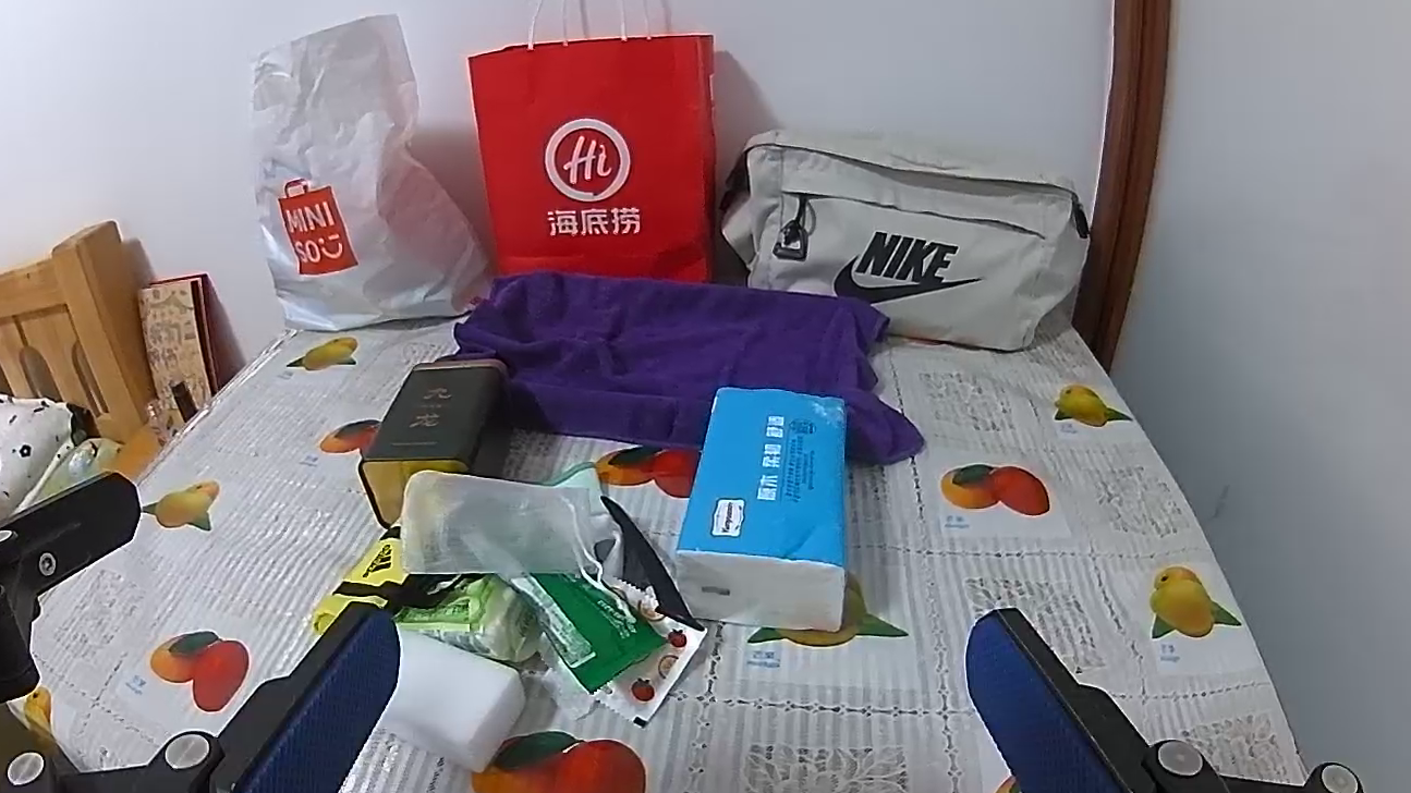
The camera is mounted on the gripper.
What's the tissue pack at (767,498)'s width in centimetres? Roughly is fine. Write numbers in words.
Nine centimetres.

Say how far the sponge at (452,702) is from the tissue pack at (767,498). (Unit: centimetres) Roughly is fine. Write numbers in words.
Twenty centimetres.

